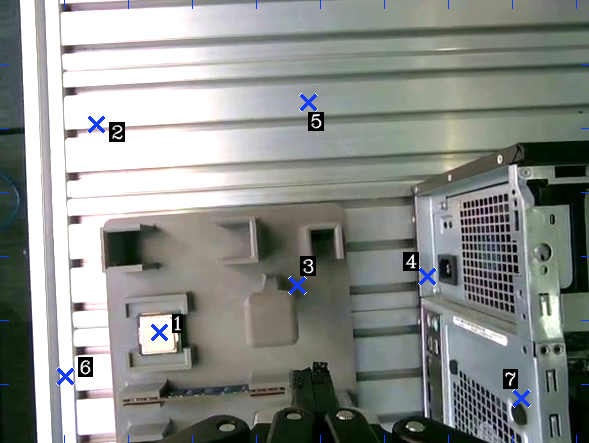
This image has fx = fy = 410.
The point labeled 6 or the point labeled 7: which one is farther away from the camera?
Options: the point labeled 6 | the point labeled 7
the point labeled 6

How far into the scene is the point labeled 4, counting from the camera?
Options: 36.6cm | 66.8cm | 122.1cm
36.6cm

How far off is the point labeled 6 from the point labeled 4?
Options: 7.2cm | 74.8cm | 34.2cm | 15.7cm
34.2cm

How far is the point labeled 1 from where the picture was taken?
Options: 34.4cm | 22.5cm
34.4cm

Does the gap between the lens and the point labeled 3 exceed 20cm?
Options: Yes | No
Yes

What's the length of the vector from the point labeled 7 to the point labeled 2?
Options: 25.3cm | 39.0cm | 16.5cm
39.0cm

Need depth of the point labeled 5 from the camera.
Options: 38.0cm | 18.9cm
38.0cm

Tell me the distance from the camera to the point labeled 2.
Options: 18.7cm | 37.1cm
37.1cm

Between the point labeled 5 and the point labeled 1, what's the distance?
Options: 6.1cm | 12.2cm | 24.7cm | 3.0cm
24.7cm

